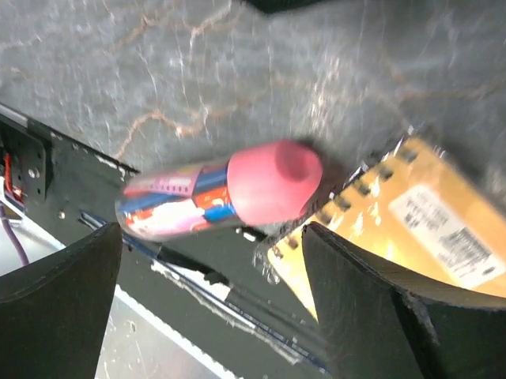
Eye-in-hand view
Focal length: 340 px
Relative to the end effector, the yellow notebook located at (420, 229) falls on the right.
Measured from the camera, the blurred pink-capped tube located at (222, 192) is 0.18 meters away.
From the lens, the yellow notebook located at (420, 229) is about 0.16 meters away.
